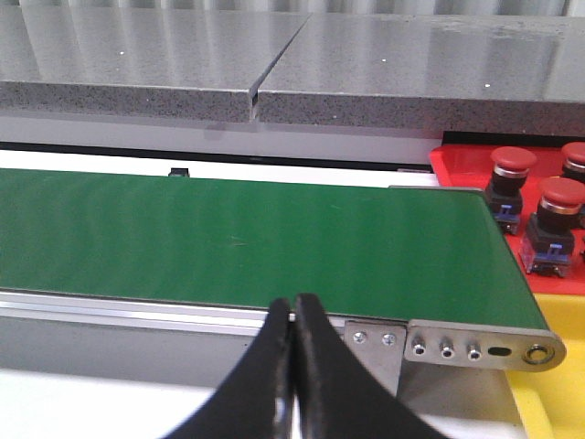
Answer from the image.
**Question:** How far is the spot at pixel [494, 86] from where the picture was taken? Tell me briefly.
**Answer:** About 51 cm.

**Question:** Can you tell how far the spot at pixel [119, 139] is from the camera? Tell me briefly.
**Answer:** It's 59 cm away.

**Question:** distance from the spot at pixel [494, 86] to the spot at pixel [462, 415]? Tell me briefly.
**Answer:** I get 38 cm.

**Question:** Say the depth of the spot at pixel [462, 415]. Tell me briefly.
**Answer:** 27 cm.

**Question:** Distance of the spot at pixel [335, 394] from the lens? Tell me briefly.
**Answer:** Close to 7 cm.

**Question:** Is the spot at pixel [259, 158] nearer the camera than the spot at pixel [556, 378] is?
**Answer:** No

**Question:** What's the spatial distance between the spot at pixel [259, 158] and the spot at pixel [335, 394]? Tell me briefly.
**Answer:** approx 51 cm

